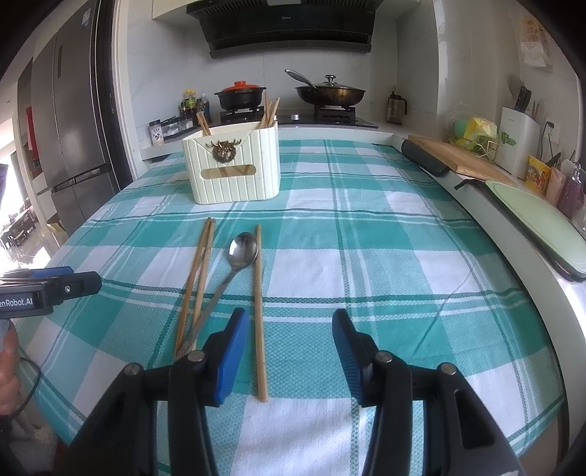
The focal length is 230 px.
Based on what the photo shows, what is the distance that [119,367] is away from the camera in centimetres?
14.7

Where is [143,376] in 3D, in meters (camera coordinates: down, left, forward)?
(0.046, 0.054, 0.062)

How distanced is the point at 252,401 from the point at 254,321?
74mm

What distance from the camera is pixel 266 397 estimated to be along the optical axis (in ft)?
0.46

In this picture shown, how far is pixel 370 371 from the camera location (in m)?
0.07

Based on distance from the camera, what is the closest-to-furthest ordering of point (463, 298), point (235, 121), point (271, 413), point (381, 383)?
point (381, 383)
point (271, 413)
point (463, 298)
point (235, 121)

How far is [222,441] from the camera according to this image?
0.366ft

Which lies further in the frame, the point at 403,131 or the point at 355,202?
the point at 403,131

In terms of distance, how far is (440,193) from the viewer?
0.40 meters

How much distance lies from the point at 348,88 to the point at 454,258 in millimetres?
855

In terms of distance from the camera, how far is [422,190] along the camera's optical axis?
40.6 cm

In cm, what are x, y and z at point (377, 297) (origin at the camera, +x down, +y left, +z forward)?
(4.4, -8.8, 21.2)

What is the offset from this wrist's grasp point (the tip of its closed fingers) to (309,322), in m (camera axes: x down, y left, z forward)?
(0.025, -0.017, 0.066)

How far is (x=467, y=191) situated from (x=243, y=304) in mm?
421

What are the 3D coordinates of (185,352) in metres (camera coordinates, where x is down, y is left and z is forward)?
(0.087, 0.091, 0.169)

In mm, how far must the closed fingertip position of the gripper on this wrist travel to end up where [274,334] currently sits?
68

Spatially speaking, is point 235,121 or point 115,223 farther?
point 235,121

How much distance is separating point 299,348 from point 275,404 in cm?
5.2

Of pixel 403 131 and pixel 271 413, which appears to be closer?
pixel 271 413

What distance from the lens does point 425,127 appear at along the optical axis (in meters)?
0.76

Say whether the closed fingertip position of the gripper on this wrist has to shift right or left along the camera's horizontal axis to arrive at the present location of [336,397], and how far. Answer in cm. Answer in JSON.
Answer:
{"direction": "right", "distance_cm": 3.4}

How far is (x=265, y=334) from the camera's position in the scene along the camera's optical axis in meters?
0.19

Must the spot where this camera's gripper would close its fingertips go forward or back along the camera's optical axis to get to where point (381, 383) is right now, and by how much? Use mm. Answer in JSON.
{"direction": "back", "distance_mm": 64}

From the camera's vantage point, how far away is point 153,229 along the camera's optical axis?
0.34 m

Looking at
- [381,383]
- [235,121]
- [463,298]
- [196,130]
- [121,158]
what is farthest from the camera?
[196,130]

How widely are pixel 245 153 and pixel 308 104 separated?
106.4 cm

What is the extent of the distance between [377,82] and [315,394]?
1453 mm
